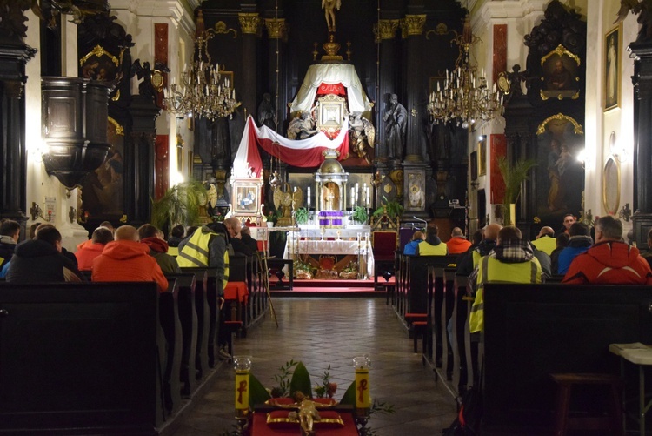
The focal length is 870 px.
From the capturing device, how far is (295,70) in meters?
25.5

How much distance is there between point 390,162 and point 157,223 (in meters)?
7.55

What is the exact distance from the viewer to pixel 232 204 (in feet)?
71.7

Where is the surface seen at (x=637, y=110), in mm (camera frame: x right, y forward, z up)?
(4623, 12906, 1599)

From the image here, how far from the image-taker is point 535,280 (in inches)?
269

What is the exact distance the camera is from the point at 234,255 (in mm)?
11914

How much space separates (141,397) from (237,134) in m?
18.8

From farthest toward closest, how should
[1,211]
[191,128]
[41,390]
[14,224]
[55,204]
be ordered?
1. [191,128]
2. [55,204]
3. [1,211]
4. [14,224]
5. [41,390]

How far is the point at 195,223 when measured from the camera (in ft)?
68.6

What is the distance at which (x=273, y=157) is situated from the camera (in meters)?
24.6

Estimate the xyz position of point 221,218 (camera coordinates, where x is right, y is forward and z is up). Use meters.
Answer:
(-2.74, 22.78, 0.00)

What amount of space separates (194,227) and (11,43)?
138 inches

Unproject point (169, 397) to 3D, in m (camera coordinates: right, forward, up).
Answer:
(-1.22, 6.75, -1.39)

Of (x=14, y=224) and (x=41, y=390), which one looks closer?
(x=41, y=390)

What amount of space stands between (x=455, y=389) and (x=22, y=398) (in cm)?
377

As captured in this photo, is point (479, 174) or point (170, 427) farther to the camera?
point (479, 174)

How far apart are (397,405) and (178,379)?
75.7 inches

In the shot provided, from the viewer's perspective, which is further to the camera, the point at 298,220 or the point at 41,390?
the point at 298,220

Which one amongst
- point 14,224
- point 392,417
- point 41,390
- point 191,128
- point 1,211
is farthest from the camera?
point 191,128

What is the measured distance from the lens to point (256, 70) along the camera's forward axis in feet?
82.0

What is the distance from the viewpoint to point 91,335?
19.8 ft

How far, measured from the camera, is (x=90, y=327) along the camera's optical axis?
6.03m

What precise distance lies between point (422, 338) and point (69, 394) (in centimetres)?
526
